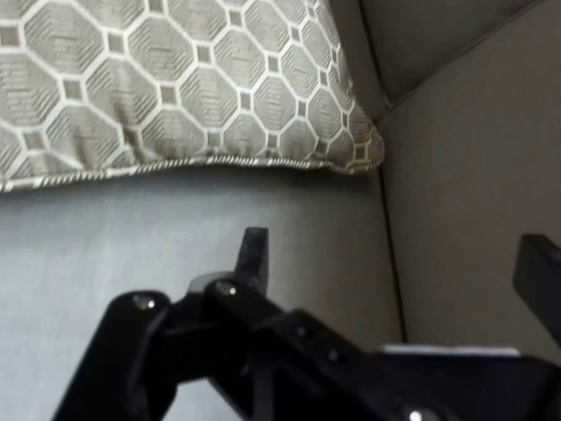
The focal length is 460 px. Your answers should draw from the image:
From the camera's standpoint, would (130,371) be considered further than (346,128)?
No

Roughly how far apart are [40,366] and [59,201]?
0.128 meters

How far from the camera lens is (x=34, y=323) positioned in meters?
0.347

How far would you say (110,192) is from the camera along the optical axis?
405mm

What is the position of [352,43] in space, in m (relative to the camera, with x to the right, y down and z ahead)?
(0.096, -0.223, 0.613)

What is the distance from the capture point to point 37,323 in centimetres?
34.8

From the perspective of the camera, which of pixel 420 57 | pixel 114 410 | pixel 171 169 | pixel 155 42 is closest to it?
pixel 114 410

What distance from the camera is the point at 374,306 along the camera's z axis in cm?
46.0

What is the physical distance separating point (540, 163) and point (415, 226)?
142mm

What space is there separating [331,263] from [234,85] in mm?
197

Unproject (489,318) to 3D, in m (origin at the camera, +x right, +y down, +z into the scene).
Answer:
(0.172, 0.089, 0.378)

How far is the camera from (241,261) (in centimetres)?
13.3

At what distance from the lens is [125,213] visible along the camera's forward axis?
0.403m

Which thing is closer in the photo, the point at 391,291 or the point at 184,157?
the point at 184,157

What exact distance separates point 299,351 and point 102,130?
295mm

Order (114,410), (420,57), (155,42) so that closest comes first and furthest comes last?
(114,410) < (155,42) < (420,57)

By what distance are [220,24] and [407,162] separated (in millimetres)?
247

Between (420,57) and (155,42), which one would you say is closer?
(155,42)

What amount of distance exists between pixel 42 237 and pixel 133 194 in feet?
0.260

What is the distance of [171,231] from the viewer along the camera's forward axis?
41.3 cm

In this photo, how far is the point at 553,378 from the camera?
8.3 centimetres

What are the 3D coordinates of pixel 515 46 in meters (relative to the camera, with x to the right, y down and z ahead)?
(0.222, -0.154, 0.427)

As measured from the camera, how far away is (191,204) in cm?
43.1
